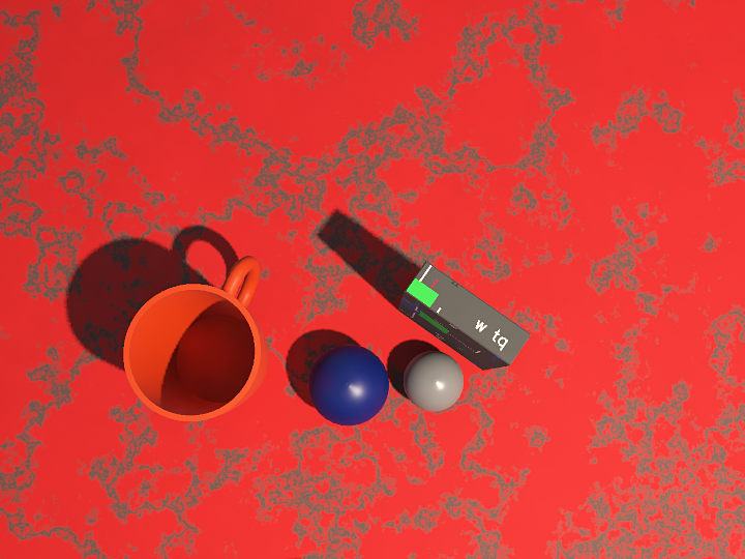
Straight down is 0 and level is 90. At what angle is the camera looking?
8 deg
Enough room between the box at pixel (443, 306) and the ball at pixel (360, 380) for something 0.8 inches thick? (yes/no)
Yes
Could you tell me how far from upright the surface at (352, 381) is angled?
82 deg
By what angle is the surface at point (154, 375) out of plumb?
4 deg
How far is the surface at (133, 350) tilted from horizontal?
87 deg
